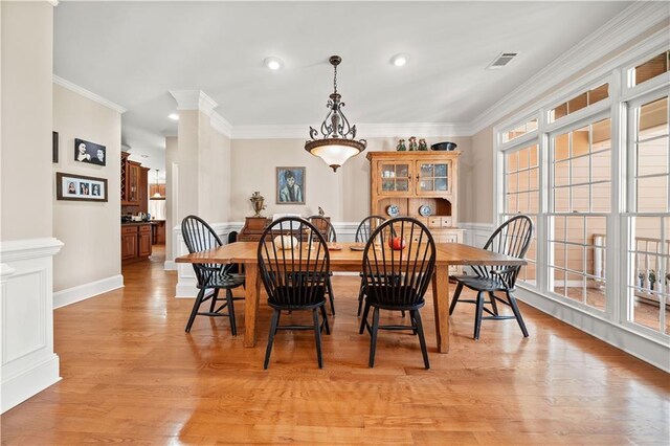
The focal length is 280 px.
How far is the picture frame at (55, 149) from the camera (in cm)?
316.2
